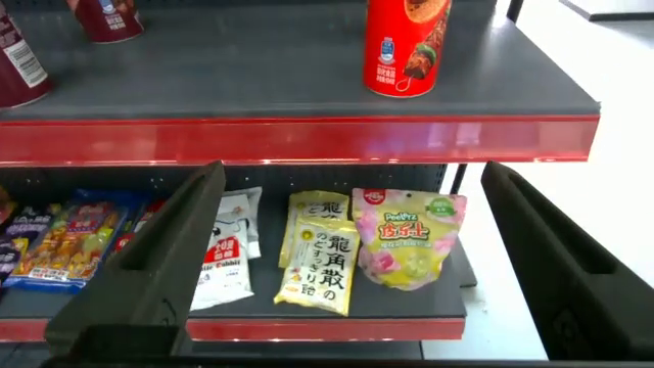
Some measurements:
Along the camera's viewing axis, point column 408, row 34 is 245 mm out.
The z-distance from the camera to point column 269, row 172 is 748 mm.
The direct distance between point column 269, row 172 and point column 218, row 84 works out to 452 mm.
